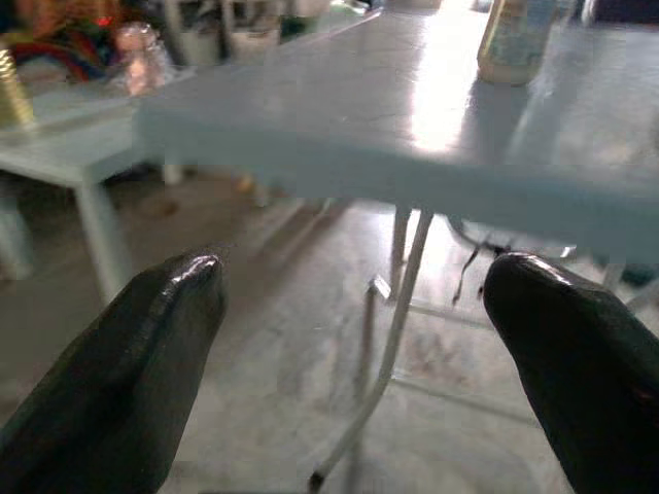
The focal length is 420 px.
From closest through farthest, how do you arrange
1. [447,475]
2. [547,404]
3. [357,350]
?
1. [547,404]
2. [447,475]
3. [357,350]

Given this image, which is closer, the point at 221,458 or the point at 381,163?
the point at 381,163

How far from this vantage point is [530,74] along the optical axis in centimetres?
37.9

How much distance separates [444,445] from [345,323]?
381mm

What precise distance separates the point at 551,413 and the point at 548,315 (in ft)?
0.060

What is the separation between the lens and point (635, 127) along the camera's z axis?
0.304 meters

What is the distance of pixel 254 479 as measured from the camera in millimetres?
802

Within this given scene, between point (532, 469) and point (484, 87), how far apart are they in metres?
0.799

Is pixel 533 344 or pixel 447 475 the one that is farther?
pixel 447 475

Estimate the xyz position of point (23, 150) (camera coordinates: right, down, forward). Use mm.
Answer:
(-644, -196, 868)

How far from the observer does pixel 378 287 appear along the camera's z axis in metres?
1.222

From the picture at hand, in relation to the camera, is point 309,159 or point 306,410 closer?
point 309,159

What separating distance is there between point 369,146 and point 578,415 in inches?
8.00

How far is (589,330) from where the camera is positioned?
69mm

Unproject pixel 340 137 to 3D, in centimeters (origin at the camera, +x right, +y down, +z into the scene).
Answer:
(0.5, -6.8, 26.4)

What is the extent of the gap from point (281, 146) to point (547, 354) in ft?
0.705

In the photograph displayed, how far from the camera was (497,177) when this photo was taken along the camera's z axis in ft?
0.745

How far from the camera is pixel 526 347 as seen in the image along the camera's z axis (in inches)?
3.42

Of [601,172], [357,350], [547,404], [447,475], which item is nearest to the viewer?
[547,404]

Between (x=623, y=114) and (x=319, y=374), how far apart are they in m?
0.817

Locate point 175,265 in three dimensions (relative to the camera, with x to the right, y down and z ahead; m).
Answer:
(-0.031, 0.004, 0.083)

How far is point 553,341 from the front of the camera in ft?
0.254

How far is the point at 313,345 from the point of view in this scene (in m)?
1.053
